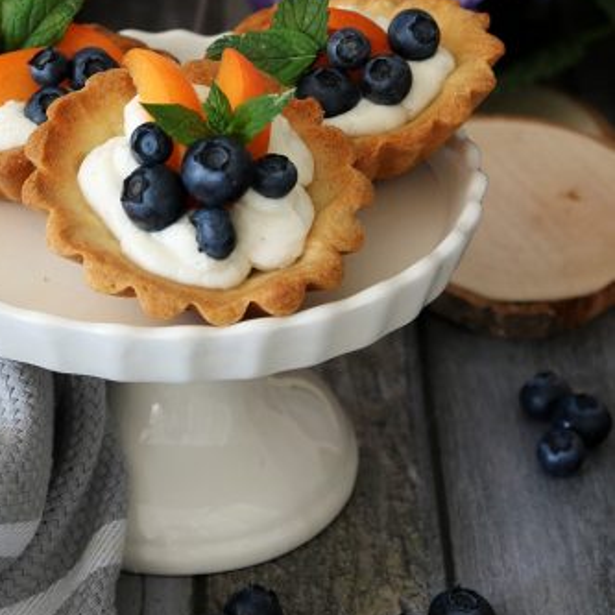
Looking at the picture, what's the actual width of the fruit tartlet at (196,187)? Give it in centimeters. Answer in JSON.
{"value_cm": 9.3}
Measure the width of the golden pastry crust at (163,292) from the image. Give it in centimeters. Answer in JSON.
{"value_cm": 9.3}
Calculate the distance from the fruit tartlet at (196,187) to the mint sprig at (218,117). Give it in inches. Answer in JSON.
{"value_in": 0.9}
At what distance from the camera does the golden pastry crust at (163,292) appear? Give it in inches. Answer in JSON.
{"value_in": 23.9}
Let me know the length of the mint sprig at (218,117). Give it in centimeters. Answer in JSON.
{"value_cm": 3.7}
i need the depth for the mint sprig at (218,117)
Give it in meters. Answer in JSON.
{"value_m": 0.616}
